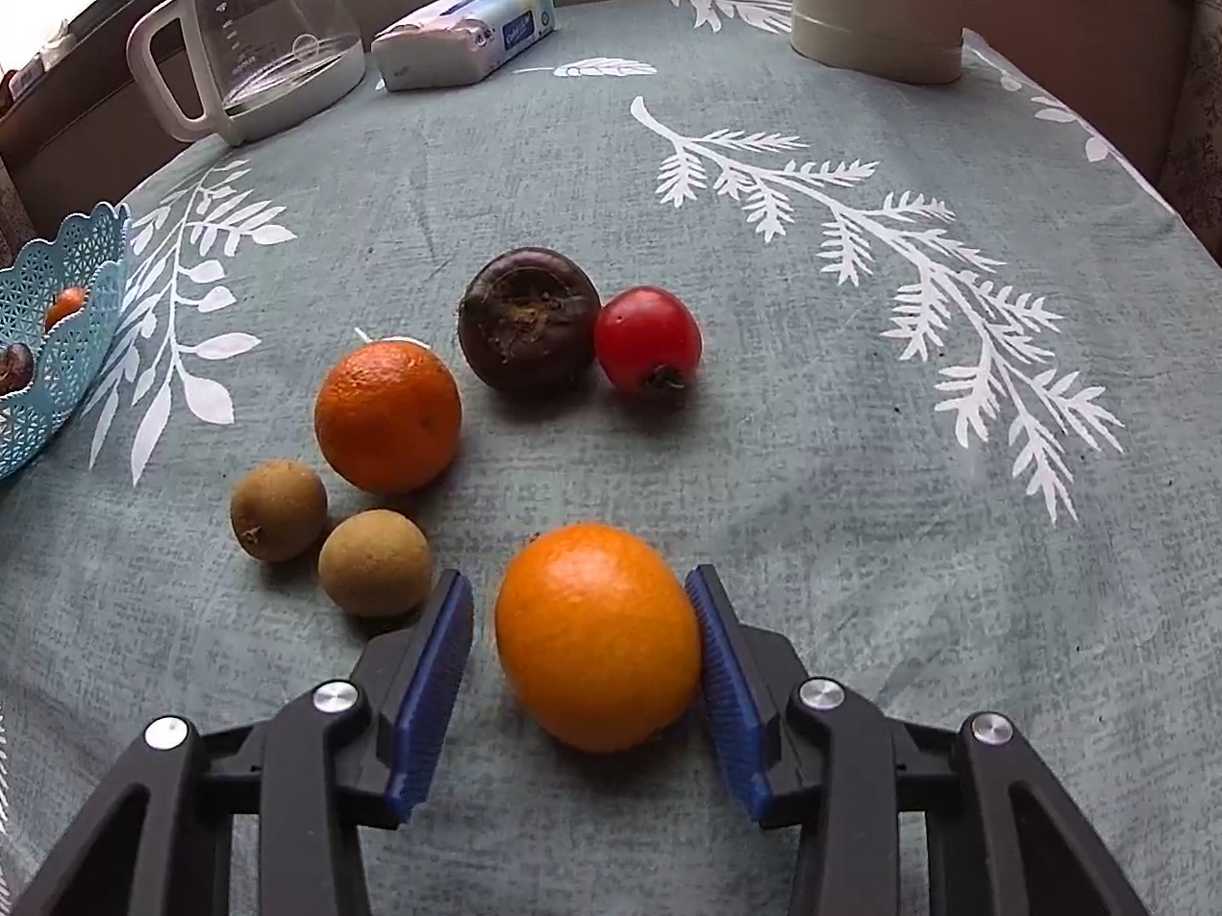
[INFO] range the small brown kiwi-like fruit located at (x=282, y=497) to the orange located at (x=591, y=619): 9.0 centimetres.
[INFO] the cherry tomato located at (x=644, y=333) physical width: 2.8 centimetres.
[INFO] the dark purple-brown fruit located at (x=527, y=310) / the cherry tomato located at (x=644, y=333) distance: 3.4 centimetres.
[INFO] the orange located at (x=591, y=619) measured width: 3.4 centimetres.
